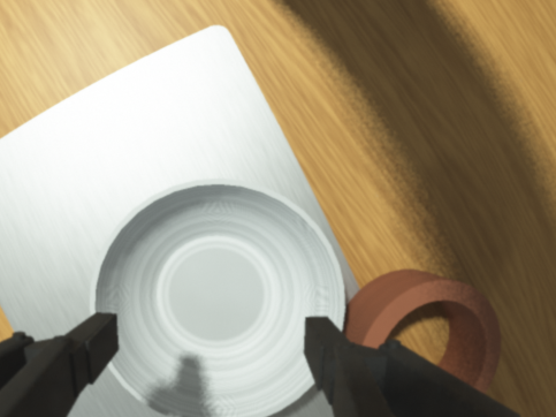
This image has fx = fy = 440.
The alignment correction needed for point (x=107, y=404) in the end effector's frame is 7.7 cm left and 8.4 cm down.
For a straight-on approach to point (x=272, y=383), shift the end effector 3.0 cm right and 5.6 cm down.
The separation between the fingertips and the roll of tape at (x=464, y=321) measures 18.3 cm.
